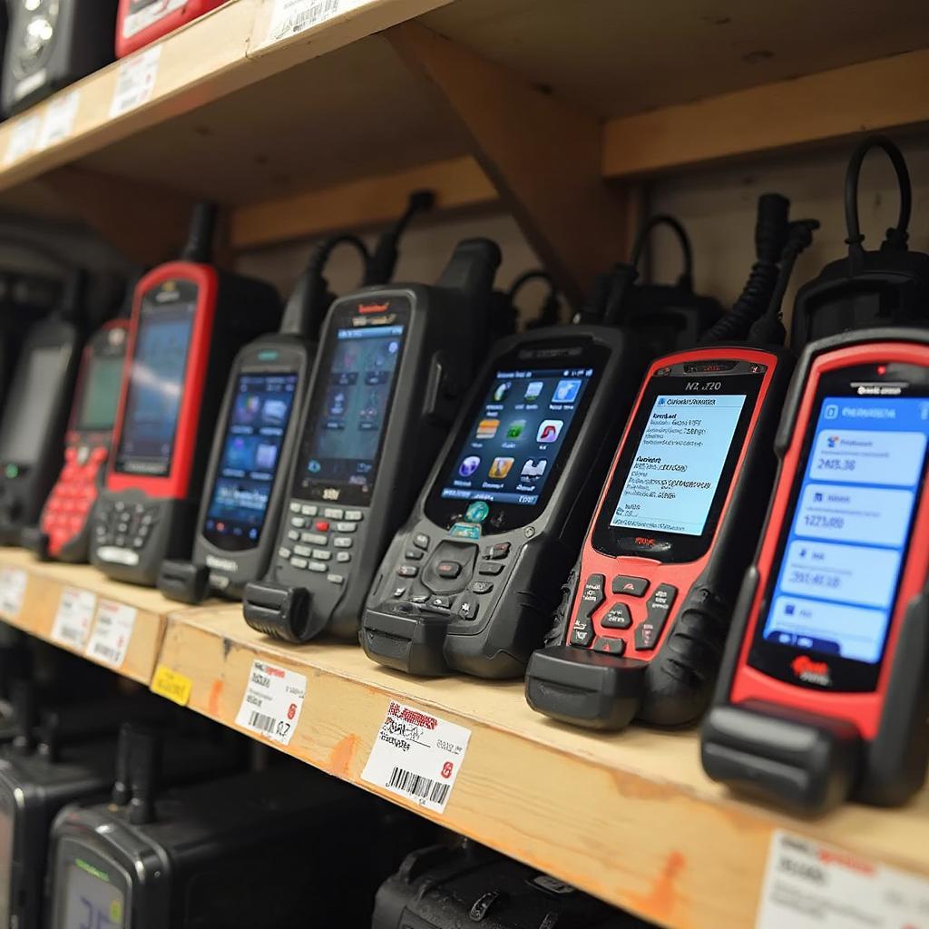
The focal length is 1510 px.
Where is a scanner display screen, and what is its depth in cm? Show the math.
Pixel: (155, 388)
Opposite edges: (141, 474), (171, 303)
Apparent size = √((171 − 141)² + (474 − 303)²) = 174 px
Physical size ≈ 11.2 cm
Depth = focal length × physical size / apparent size = 1510 × 11.2 / 174 = 97.2 cm
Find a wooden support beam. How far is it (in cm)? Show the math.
Pixel: (530, 156)
Opposite edges: (413, 23), (613, 259)
Apparent size = √((613 − 413)² + (259 − 23)²) = 309 px
Physical size ≈ 17.4 cm
Depth = focal length × physical size / apparent size = 1510 × 17.4 / 309 = 85.0 cm
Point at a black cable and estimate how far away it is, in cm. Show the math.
Pixel: (852, 196)
Opposite edges: (860, 257), (879, 136)
Apparent size = √((879 − 860)² + (257 − 136)²) = 122 px
Physical size ≈ 5.8 cm
Depth = focal length × physical size / apparent size = 1510 × 5.8 / 122 = 71.8 cm
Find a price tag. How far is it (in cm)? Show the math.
Pixel: (417, 757)
Opposite edges: (385, 717), (450, 796)
Apparent size = √((450 − 385)² + (796 − 717)²) = 102 px
Physical size ≈ 4.2 cm
Depth = focal length × physical size / apparent size = 1510 × 4.2 / 102 = 62.2 cm
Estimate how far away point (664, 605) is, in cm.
62.1
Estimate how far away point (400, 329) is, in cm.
78.8
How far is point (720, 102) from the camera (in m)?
0.841
